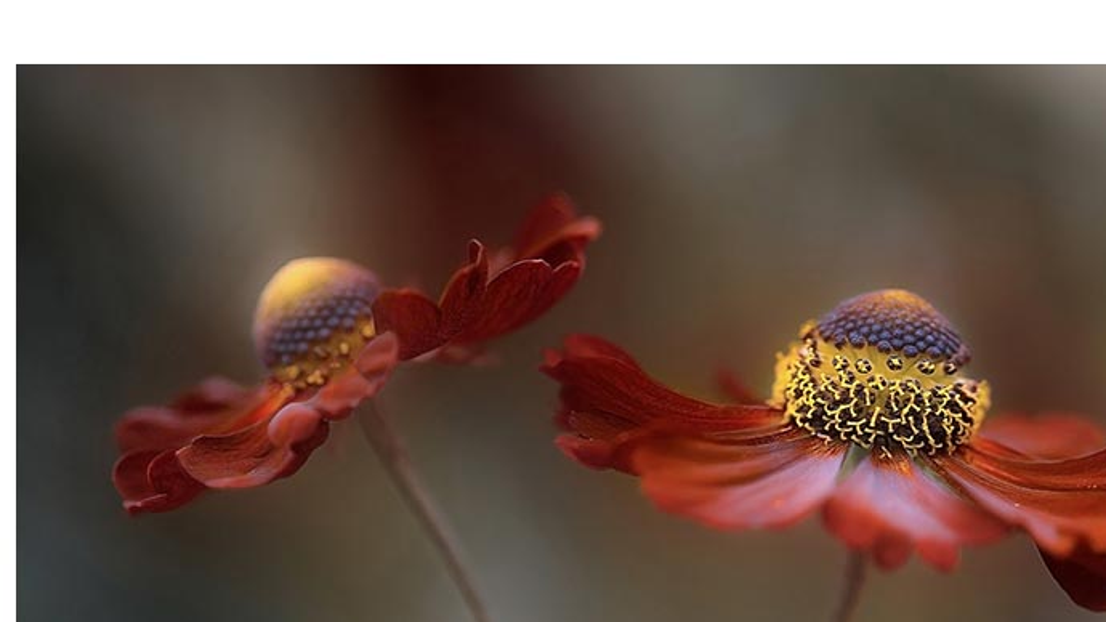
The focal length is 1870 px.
### For this image, determine the depth of the flower petal at (686, 441). No need to be exact. Tell me briefly.
Around 14 cm.

### the depth at the yellow stamen ring at (877, 396)? No need to be exact. Answer in a sentence.
I'd estimate 15 cm.

### Need depth of the spot at (39, 549) from the camera. No need to be exact. Tell me briefly.
Roughly 23 cm.

